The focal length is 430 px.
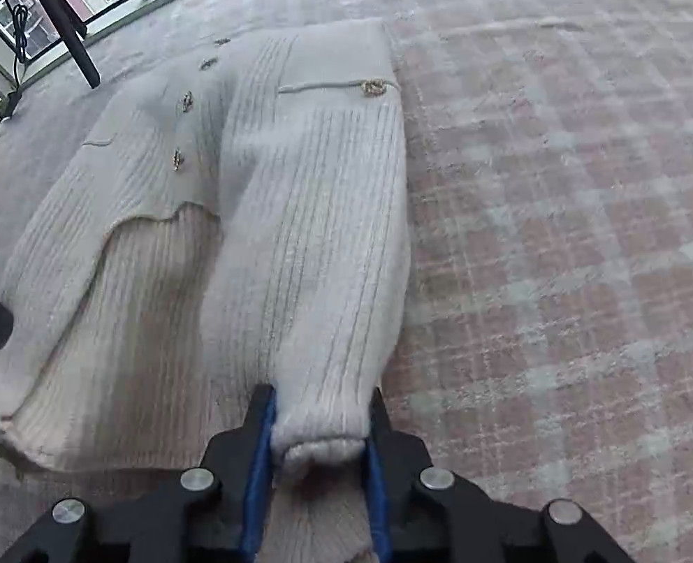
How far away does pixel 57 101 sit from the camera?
40.7cm

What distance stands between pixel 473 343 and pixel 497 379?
19 millimetres

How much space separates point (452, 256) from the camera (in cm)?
19.2

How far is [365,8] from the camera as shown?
0.301 metres

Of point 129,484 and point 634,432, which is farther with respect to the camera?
point 129,484

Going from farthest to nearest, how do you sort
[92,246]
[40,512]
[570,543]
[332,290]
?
1. [40,512]
2. [92,246]
3. [332,290]
4. [570,543]

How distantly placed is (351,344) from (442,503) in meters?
0.049

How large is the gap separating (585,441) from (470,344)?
0.210 ft

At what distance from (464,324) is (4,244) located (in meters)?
0.394

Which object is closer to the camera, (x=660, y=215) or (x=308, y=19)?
(x=660, y=215)

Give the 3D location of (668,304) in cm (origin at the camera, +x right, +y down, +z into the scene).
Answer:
(14.5, 1.0, 15.4)

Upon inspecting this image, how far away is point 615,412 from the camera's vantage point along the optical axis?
143mm

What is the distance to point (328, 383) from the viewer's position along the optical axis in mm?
103

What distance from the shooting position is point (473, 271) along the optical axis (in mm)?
186

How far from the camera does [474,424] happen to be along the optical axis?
15.8cm

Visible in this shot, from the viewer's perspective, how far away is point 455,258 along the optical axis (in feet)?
0.627

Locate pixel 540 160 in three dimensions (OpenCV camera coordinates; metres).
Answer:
(0.101, -0.062, 0.201)

